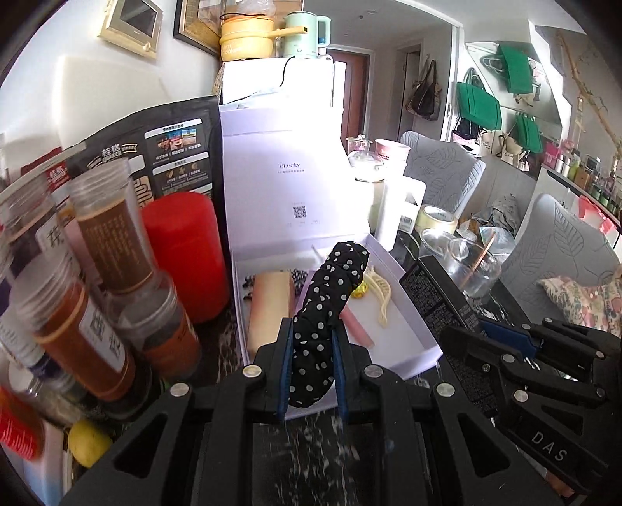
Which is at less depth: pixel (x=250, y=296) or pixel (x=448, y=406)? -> pixel (x=448, y=406)
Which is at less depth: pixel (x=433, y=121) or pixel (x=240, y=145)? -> pixel (x=240, y=145)
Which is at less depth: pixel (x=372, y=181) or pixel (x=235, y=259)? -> pixel (x=235, y=259)
